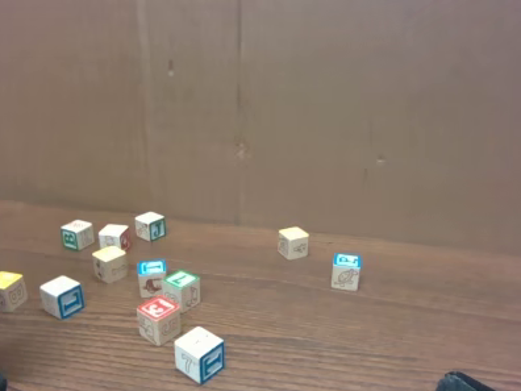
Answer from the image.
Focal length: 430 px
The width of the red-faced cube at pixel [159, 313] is 4 cm.
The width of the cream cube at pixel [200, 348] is 5 cm.
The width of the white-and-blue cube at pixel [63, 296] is 4 cm.
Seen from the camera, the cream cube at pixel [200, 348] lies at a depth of 35 cm.
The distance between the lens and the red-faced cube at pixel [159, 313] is 40 cm.
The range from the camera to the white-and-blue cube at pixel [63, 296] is 43 cm.
